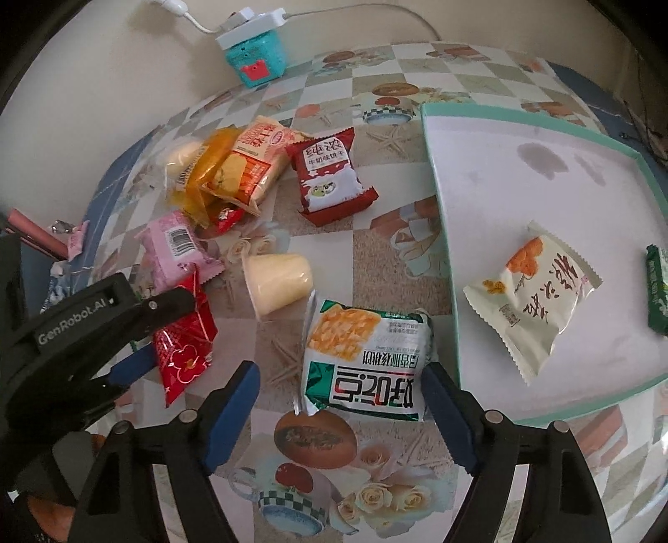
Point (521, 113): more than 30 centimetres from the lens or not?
No
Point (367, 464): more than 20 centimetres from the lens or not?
No
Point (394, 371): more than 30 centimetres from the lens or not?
No
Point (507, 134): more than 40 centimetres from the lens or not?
No
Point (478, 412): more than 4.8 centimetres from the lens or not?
Yes
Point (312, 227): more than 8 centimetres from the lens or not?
Yes
